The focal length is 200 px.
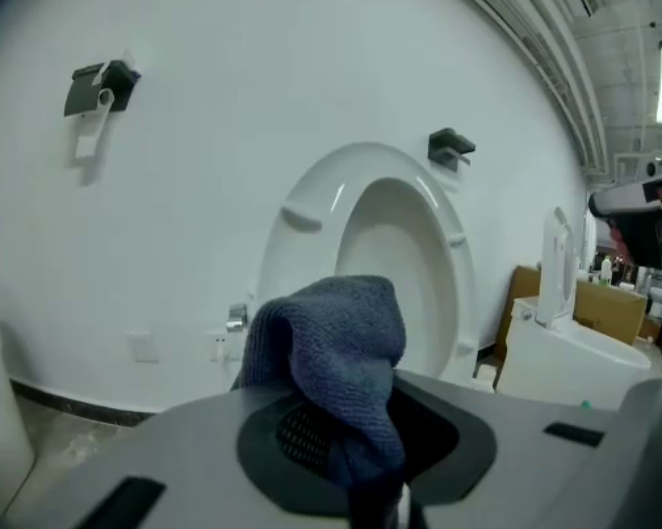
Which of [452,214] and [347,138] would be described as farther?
[347,138]

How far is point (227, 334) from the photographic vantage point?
50.4 cm

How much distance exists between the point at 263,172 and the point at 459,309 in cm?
53.7

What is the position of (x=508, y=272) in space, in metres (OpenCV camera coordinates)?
(1.082, 0.037, 0.929)

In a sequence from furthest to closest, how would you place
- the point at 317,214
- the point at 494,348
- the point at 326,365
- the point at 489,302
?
1. the point at 494,348
2. the point at 489,302
3. the point at 317,214
4. the point at 326,365

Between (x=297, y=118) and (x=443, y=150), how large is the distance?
0.47 m

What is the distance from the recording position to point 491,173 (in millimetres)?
750

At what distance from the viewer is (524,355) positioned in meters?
0.57

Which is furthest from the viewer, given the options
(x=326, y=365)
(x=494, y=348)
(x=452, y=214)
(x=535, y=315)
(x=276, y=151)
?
(x=494, y=348)

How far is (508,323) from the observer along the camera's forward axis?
930mm

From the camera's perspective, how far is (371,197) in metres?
0.26

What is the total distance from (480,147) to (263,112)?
0.91m

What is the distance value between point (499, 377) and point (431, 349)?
33.33 inches

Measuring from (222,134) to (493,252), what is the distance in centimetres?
121.4

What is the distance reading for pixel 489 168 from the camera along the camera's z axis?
73.9cm

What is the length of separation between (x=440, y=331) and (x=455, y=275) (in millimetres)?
105

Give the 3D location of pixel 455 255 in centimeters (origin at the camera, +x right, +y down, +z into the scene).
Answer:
(21.6, -1.8, 30.6)

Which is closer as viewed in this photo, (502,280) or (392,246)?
(392,246)

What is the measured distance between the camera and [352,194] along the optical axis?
0.753ft

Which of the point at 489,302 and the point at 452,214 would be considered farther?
the point at 489,302

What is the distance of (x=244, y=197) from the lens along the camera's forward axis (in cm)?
47.2

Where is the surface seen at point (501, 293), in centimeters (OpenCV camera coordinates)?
(101.6, 16.7, 92.8)

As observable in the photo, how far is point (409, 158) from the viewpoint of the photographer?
0.28m
